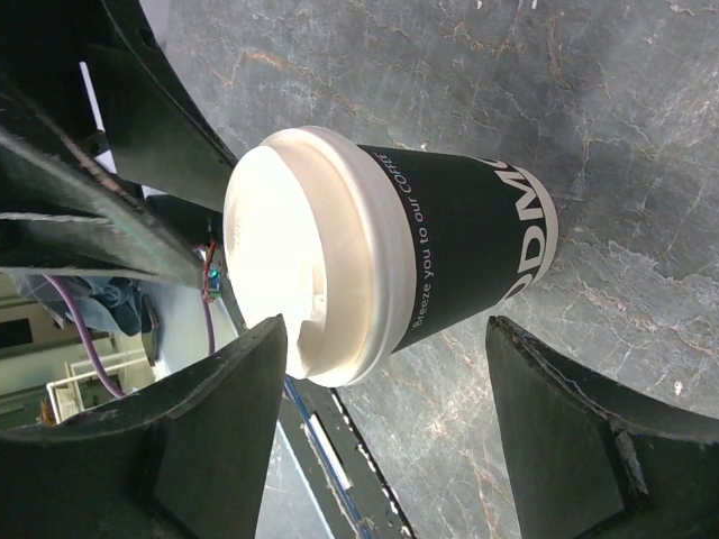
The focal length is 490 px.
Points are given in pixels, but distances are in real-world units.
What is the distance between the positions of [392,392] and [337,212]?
0.735ft

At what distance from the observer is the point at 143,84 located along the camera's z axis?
0.192m

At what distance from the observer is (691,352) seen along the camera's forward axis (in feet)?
0.551

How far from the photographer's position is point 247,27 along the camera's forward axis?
0.425m

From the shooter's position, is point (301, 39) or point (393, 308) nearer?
point (393, 308)

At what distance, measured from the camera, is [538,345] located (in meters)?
0.112

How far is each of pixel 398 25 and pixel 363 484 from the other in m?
0.324

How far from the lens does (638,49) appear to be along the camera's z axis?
16.8cm

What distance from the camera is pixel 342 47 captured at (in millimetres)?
316

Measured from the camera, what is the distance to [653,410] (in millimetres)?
74

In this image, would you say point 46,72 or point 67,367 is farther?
point 67,367

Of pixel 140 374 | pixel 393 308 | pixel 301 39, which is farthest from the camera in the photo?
pixel 140 374

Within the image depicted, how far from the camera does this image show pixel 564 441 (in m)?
0.081

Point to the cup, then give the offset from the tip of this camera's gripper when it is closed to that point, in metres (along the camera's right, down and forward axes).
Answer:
[467,240], offset (0.027, -0.026, 0.005)

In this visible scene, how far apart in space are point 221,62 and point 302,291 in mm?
419

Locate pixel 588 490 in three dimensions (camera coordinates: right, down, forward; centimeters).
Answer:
(3.5, 3.4, 7.1)

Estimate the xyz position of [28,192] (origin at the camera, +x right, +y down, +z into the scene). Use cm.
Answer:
(-11.1, -2.6, 17.0)

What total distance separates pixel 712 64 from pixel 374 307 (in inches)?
5.37
